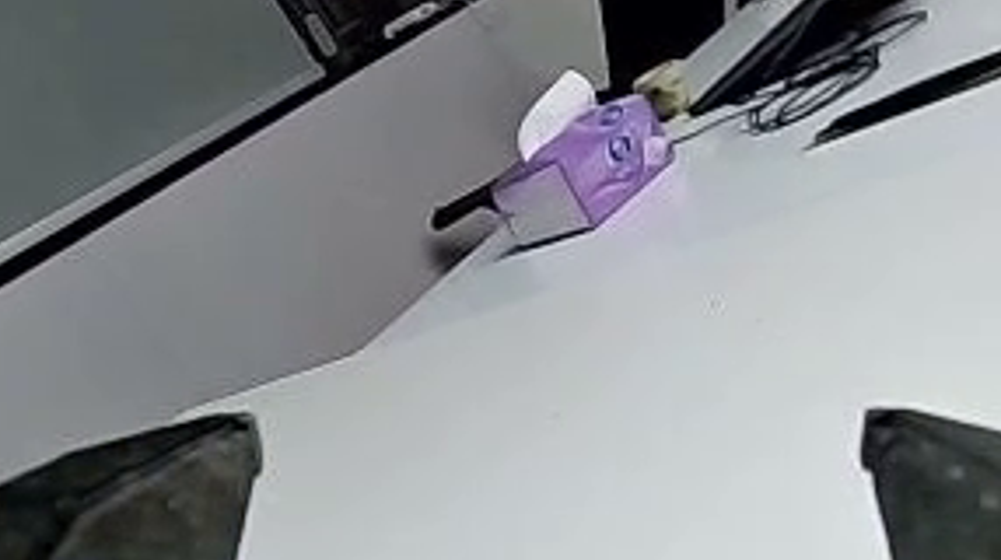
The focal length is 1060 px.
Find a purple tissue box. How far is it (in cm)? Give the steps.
Pixel: (603, 159)
Edges: (512, 228), (658, 120)
Size in the image = √((658 − 512)² + (228 − 120)²) = 182 px
Physical size ≈ 14.0 cm
Distance from the camera = focal length × physical size ÷ size in the image = 1060 × 14.0 ÷ 182 = 81.5 cm
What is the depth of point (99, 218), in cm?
156.4
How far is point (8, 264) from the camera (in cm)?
150.6
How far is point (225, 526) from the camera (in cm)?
9.3
